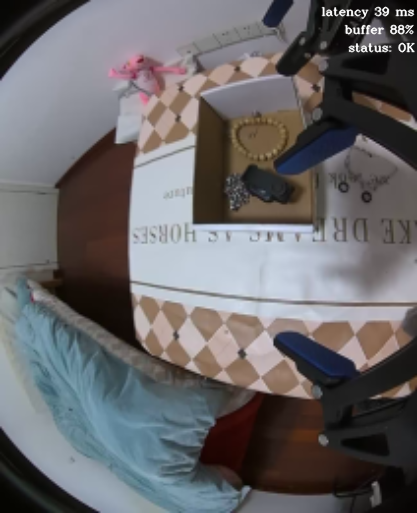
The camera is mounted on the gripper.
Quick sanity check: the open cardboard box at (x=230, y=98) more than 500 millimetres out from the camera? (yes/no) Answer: No
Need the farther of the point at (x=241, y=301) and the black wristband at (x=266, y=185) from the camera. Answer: point at (x=241, y=301)
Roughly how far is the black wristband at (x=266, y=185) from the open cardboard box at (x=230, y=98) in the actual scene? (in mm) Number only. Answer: 136
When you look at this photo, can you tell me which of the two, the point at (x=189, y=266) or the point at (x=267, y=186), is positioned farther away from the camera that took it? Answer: point at (x=189, y=266)
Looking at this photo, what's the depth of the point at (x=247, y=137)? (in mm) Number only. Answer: 237
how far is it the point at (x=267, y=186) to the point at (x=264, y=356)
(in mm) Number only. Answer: 216
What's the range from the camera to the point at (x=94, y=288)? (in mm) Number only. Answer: 1258
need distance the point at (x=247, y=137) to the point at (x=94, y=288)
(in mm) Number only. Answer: 1473
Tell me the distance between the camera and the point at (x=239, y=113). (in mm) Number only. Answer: 228
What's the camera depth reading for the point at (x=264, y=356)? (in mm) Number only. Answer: 242
